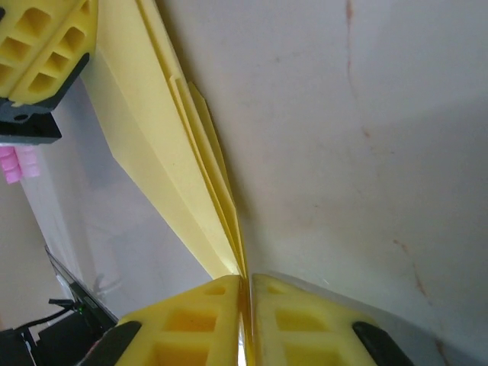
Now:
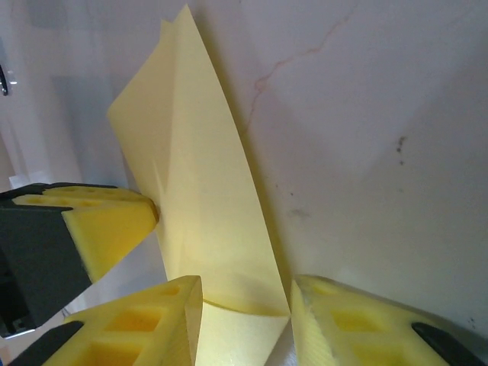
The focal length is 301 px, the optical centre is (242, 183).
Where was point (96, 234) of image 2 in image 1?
out of view
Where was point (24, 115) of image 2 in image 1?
out of view
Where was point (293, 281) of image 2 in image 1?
on the gripper
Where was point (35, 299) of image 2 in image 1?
out of view
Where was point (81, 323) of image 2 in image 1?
on the gripper
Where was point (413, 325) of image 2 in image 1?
on the gripper
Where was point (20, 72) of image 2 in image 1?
out of view
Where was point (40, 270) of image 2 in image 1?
out of view
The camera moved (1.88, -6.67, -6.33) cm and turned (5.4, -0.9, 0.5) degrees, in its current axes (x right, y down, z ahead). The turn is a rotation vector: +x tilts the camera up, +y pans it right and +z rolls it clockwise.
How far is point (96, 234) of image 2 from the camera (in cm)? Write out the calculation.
Same point in image 1: out of view, so can't triangulate
Depth by eye: about 13.4 cm
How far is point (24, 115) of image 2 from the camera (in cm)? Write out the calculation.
Same point in image 1: out of view, so can't triangulate
Depth by eye: about 36.2 cm
